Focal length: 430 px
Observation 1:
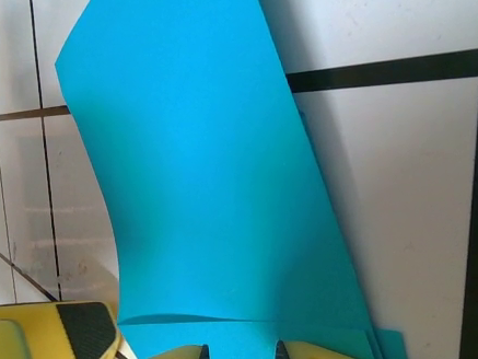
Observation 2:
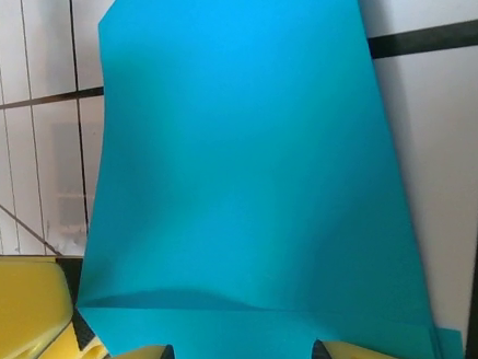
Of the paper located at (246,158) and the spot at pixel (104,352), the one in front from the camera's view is the paper located at (246,158).
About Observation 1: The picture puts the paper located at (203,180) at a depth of 4 inches.
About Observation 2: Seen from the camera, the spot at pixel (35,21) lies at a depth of 11 inches.
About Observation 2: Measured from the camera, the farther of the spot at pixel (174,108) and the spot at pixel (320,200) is the spot at pixel (174,108).
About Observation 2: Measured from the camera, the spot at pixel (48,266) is 4 inches away.
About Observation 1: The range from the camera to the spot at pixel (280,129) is 4 inches.
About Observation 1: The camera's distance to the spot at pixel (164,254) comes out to 5 inches.
